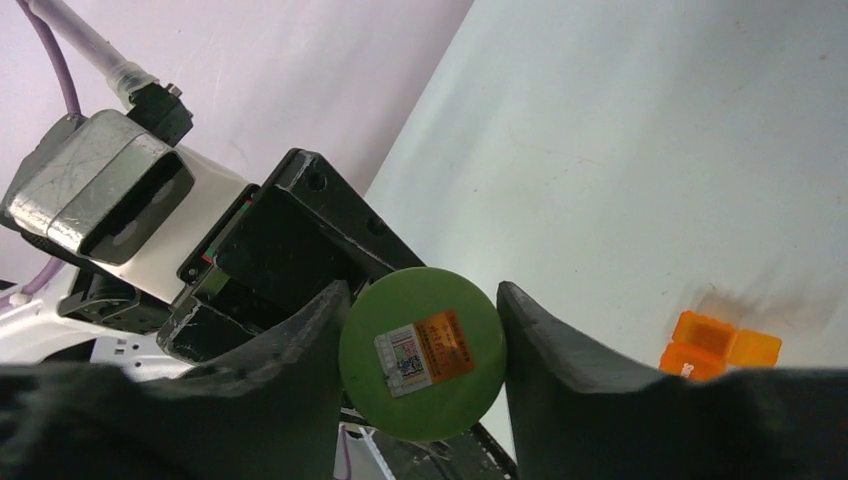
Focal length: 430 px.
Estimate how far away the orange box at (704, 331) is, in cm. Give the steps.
Physical size ≈ 2.7 cm
Opposite edges: (699, 348), (709, 317)
Size in the image = √((709 − 699)² + (348 − 317)²) = 33 px
Distance from the camera = focal length × physical size ÷ size in the image = 430 × 2.7 ÷ 33 = 35.2 cm
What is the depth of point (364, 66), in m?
0.727
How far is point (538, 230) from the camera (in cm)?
49.7
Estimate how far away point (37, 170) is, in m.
0.121
